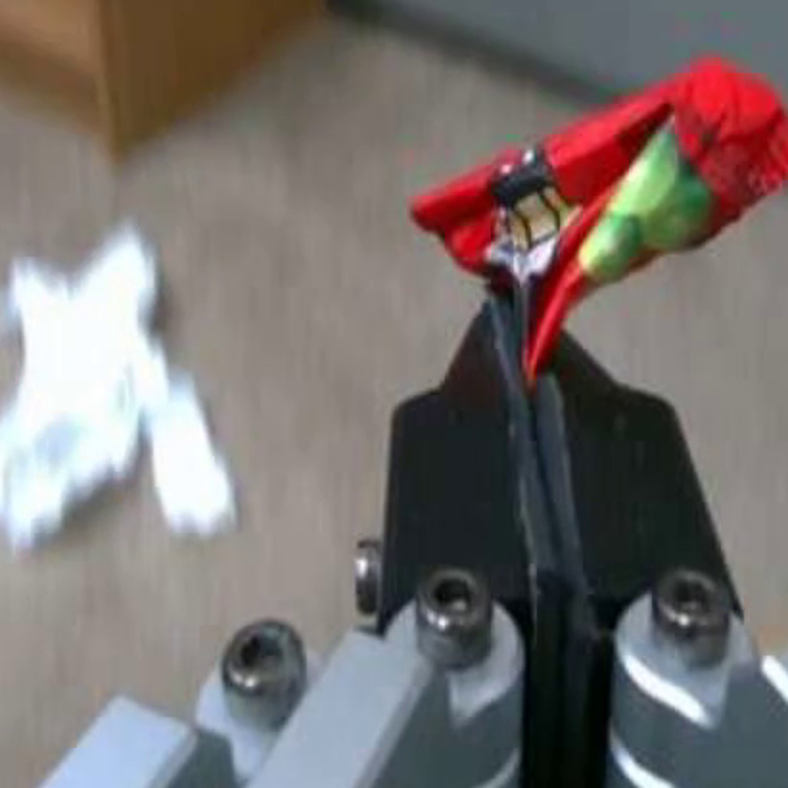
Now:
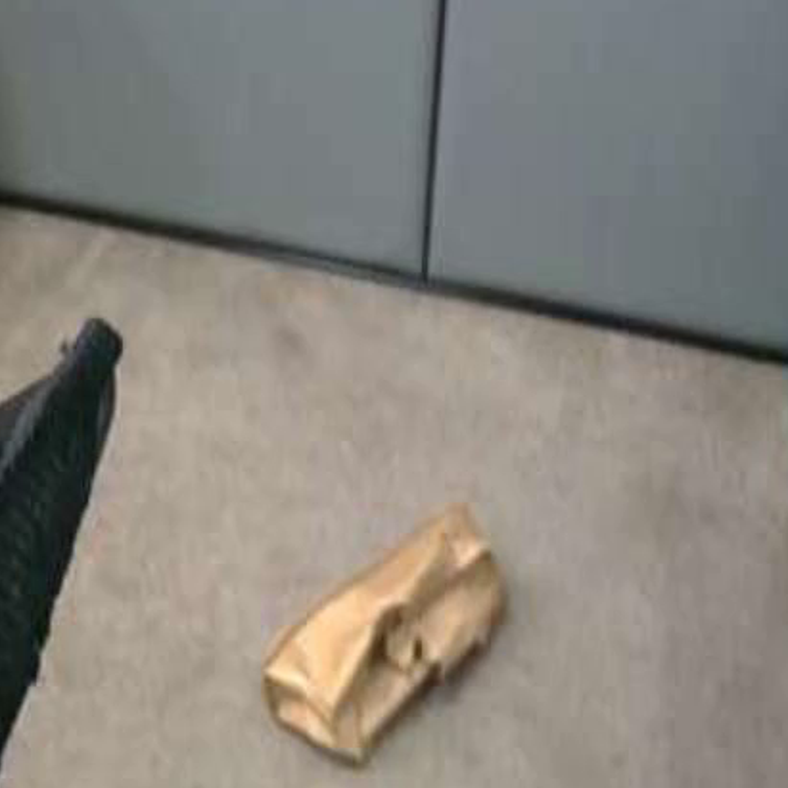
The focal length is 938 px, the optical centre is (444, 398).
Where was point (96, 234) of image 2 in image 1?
[463, 74]
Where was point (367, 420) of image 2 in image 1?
[784, 384]
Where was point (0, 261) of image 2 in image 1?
[358, 85]
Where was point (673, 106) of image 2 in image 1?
out of view
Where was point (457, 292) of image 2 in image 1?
out of view
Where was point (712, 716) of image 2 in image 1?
out of view
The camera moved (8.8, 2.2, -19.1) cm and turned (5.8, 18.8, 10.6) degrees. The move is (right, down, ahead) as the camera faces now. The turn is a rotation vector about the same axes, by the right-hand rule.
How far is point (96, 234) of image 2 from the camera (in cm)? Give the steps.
Same point in image 1: (463, 74)
Lens distortion: small, but non-square pixels can throw off triangulation
Estimated depth ~ 106.2 cm
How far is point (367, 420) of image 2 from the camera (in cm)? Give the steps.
Same point in image 1: (784, 384)
Lens distortion: small
Without the rotation = (784, 384) rotated by (-5.8, -18.8, -10.6) degrees = (465, 446)
Shift in x = 465 - 367 = 98 px
Pixels from centre = 465 - 444 = 21 px
Depth = (focal length * move right - pixels from centre * move ahead) / shift = (938 * 8.8 - 21 * (-19.1)) / 98 = (8254.4 - (-401.1)) / 98 = 8655.5 / 98 = 88.3 cm
